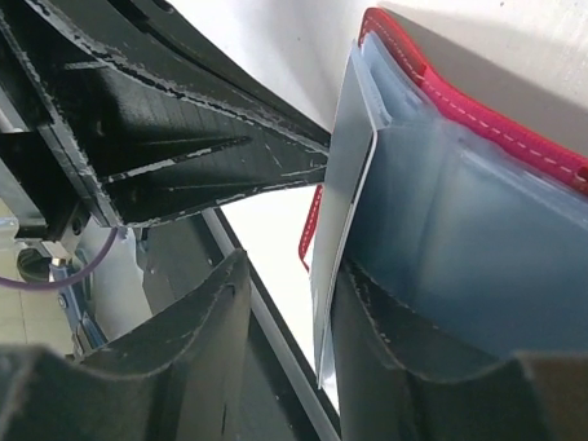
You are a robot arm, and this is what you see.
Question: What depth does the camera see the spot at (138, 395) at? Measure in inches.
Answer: 1.7 inches.

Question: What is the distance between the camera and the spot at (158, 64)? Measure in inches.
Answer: 5.7 inches.

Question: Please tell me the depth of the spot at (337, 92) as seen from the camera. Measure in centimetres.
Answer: 18.3 centimetres.

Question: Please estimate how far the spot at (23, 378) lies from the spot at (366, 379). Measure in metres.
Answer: 0.053 metres.

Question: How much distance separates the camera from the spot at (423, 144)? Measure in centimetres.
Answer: 12.2 centimetres.

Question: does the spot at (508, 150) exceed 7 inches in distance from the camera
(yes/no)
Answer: No.

